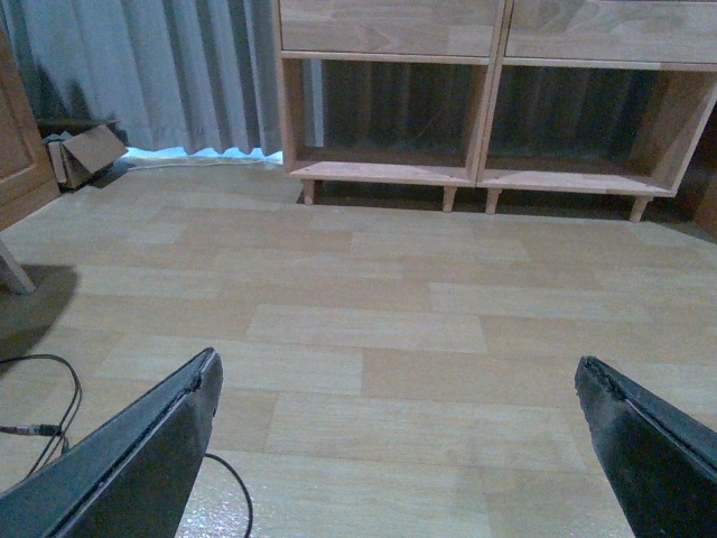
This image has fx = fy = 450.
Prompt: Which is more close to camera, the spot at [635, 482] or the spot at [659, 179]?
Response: spot at [635, 482]

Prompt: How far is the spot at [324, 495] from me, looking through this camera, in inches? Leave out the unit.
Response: 25.1

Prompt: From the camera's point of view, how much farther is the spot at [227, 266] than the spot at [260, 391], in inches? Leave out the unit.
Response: 13.8

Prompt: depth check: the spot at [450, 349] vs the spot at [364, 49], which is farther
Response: spot at [364, 49]

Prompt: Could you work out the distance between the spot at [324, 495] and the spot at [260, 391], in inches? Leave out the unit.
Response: 9.1

